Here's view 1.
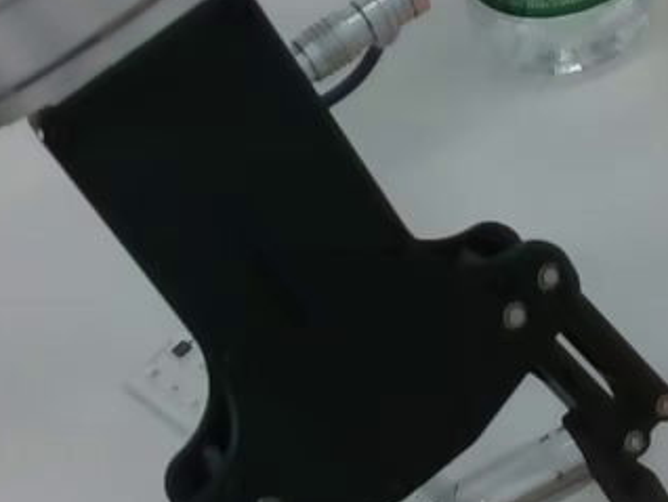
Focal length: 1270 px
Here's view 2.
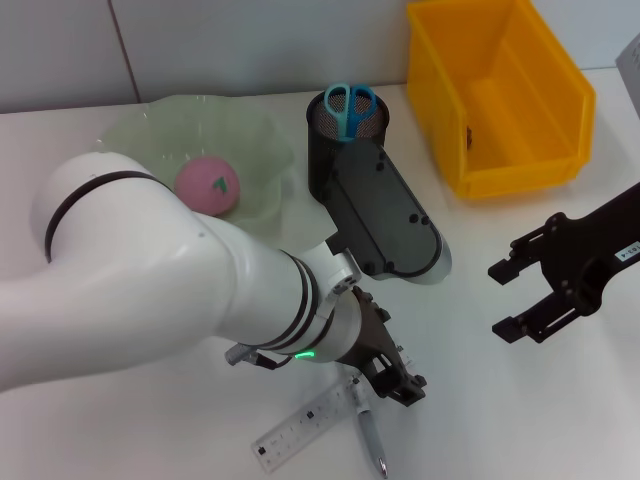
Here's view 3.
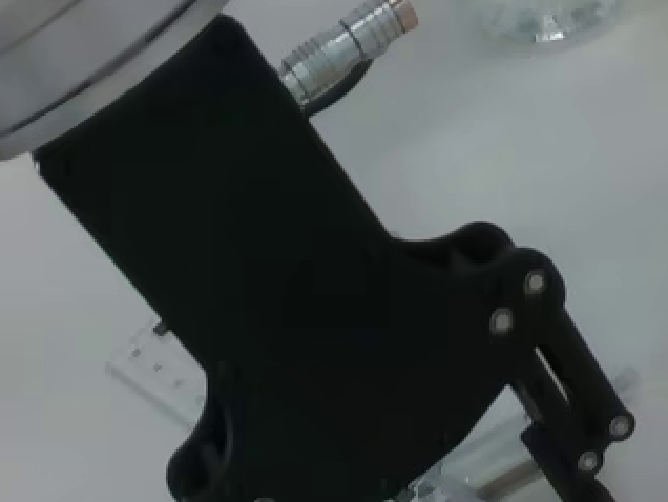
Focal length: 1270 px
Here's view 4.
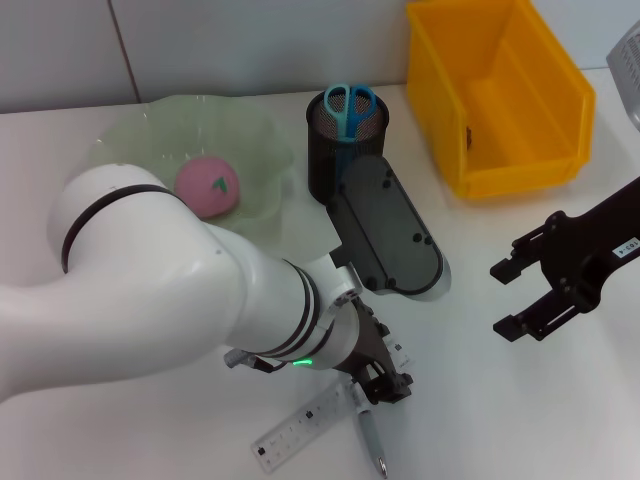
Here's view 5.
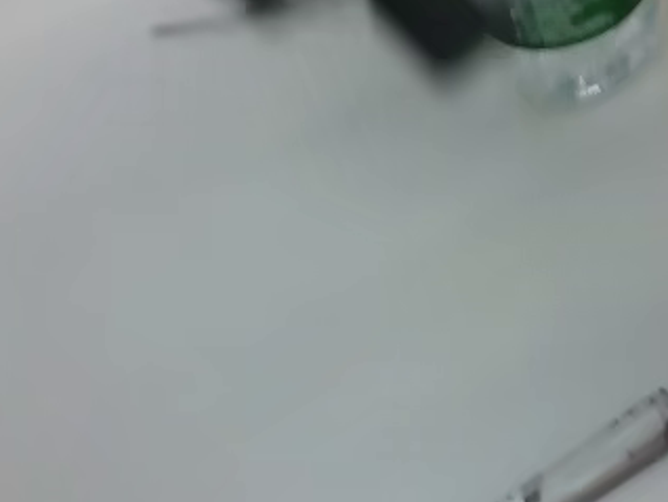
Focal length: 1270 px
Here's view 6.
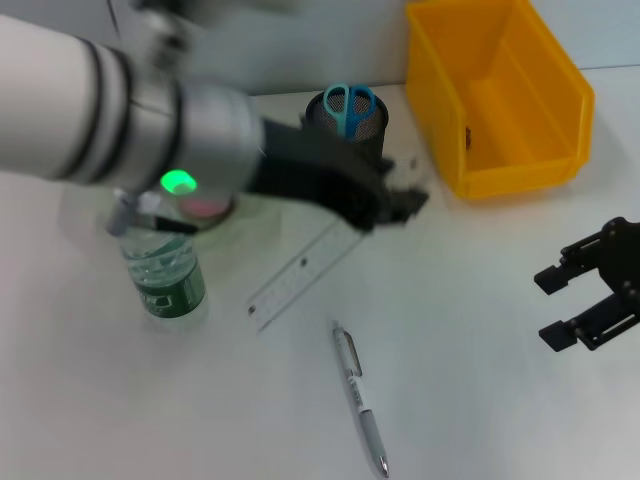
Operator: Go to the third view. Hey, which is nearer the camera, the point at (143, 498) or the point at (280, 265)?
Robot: the point at (280, 265)
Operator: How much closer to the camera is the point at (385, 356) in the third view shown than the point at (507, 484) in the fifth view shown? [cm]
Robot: 14.0 cm
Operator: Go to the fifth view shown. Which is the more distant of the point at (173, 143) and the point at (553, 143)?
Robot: the point at (173, 143)
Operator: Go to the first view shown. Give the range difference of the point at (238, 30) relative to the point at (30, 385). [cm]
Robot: about -18.5 cm
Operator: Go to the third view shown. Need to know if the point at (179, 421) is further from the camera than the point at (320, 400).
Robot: yes
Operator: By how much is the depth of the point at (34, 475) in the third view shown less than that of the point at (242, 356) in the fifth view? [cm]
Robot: 7.3 cm
